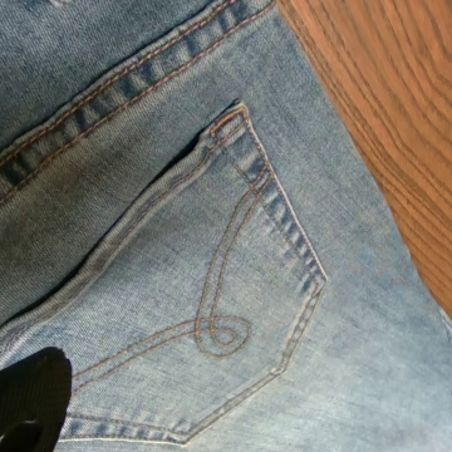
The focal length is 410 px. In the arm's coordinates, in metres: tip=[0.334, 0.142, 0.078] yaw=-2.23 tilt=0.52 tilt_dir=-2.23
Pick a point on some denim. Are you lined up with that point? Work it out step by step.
Denim: at (128, 215)
Spot straight below the gripper: (152, 224)
Offset right in the image ≈ -0.009 m
Offset up in the image ≈ 0.007 m
Image right, in the arm's axes = (cos(yaw), sin(yaw)) = (cos(-2.23), sin(-2.23)) = (-0.612, -0.790)
Image up, in the arm's axes = (-sin(yaw), cos(yaw)) = (0.790, -0.612)
Move = offset right × image right + offset up × image up = -0.009 × (-0.612, -0.790) + 0.007 × (0.790, -0.612) = (0.011, 0.003) m
Target = tip + move = (0.334, 0.142) + (0.011, 0.003) = (0.345, 0.145) m
Distance to move = √(0.011² + 0.003²) = 0.011 m
Lined up (within 0.02 m)? 0.011 < 0.02, so yes
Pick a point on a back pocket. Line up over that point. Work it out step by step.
Back pocket: at (176, 319)
Spot straight below the gripper: (152, 224)
Offset right in the image ≈ 0.005 m
Offset up in the image ≈ -0.051 m
Image right, in the arm's axes = (cos(yaw), sin(yaw)) = (cos(-2.23), sin(-2.23)) = (-0.612, -0.790)
Image up, in the arm's axes = (-sin(yaw), cos(yaw)) = (0.790, -0.612)
Move = offset right × image right + offset up × image up = 0.005 × (-0.612, -0.790) + (-0.051) × (0.790, -0.612) = (-0.043, 0.027) m
Target = tip + move = (0.334, 0.142) + (-0.043, 0.027) = (0.291, 0.169) m
Distance to move = √((-0.043)² + 0.027²) = 0.051 m
Lined up already (within 0.02 m)? 0.051 ≥ 0.02, so no
